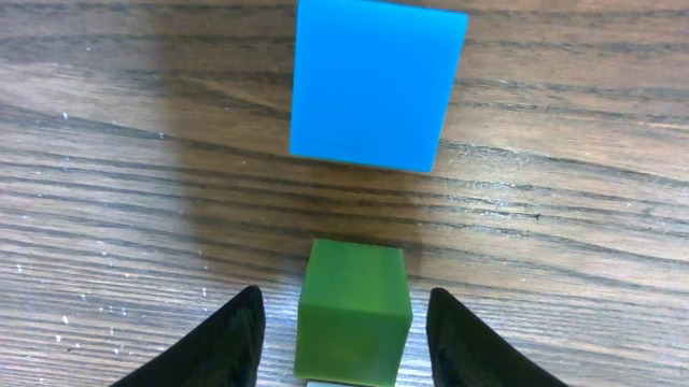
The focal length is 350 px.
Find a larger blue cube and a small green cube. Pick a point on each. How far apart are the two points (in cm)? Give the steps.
Larger blue cube: pixel (377, 82), depth ~ 6.0 cm
Small green cube: pixel (354, 310), depth ~ 7.9 cm
Difference across the image ~ 4.5 cm
Depth difference = 7.9 - 6.0 = 1.9 cm
Straight-line distance = sqrt(difference across the image**2 + depth difference**2) = sqrt(4.5**2 + 1.9**2) = 4.9 cm
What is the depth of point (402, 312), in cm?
8.0
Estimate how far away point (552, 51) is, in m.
0.079
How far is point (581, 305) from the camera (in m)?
0.108
